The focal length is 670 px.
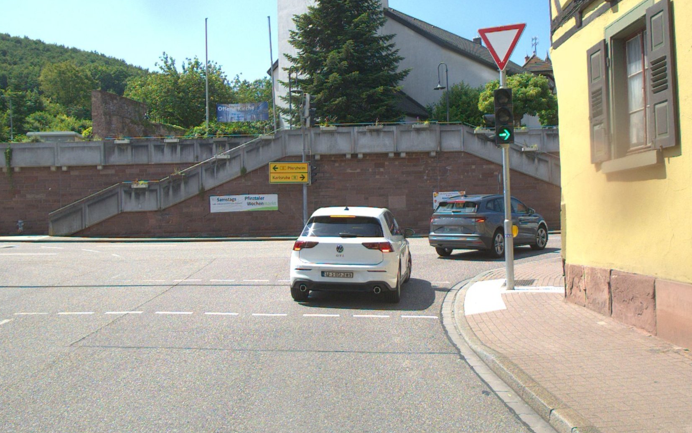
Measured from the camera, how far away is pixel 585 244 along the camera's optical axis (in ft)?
29.6

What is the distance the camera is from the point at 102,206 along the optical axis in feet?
113

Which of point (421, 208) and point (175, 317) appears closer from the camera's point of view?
point (175, 317)

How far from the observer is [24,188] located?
3713 cm

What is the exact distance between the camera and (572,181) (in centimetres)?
939

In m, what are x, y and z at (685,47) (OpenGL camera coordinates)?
(3.21, 1.52, -6.41)

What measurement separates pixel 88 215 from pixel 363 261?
27959mm

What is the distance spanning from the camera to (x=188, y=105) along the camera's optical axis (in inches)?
2229

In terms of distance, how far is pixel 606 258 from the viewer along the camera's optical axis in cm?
834

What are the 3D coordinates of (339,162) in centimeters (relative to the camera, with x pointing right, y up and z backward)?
(-31, 265, -3512)

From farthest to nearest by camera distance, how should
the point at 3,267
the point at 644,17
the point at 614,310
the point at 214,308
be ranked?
the point at 3,267
the point at 214,308
the point at 614,310
the point at 644,17

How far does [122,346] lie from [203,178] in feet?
92.1

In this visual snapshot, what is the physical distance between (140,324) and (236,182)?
87.1 ft

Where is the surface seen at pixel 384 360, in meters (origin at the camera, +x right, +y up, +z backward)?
(0.38, -1.39, -6.86)

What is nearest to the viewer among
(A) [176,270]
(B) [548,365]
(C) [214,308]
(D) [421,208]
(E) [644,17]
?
(B) [548,365]

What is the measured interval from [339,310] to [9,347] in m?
4.42

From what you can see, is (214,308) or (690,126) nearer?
(690,126)

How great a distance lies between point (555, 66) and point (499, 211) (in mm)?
8248

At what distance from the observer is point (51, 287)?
1281 centimetres

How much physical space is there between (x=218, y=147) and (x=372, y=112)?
30.2ft

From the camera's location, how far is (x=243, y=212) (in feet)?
114

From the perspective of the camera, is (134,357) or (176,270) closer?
(134,357)

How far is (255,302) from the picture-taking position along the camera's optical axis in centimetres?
1064
